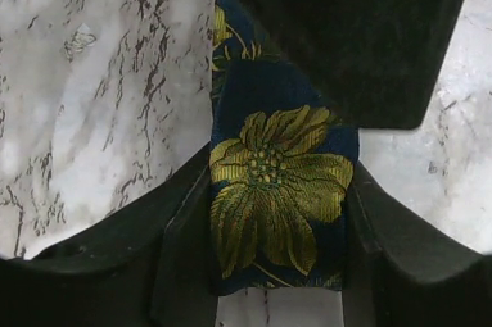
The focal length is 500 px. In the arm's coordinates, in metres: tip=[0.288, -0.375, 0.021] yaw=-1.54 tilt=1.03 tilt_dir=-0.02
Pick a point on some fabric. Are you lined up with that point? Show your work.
Fabric: at (284, 153)
Where the gripper would land if it went straight down: (282, 164)
Error right in the picture ≈ -0.001 m
Error up in the picture ≈ 0.001 m
Picture right, in the arm's axes = (cos(yaw), sin(yaw)) = (cos(-1.54), sin(-1.54)) = (0.031, -1.000)
Picture up, in the arm's axes = (-sin(yaw), cos(yaw)) = (1.000, 0.031)
Move = error right × picture right + error up × picture up = -0.001 × (0.031, -1.000) + 0.001 × (1.000, 0.031) = (0.001, 0.001) m
New position = tip + move = (0.288, -0.375) + (0.001, 0.001) = (0.289, -0.374) m
Distance to move = √(0.001² + 0.001²) = 0.001 m
Lined up (within 0.02 m)? 0.001 < 0.02, so yes
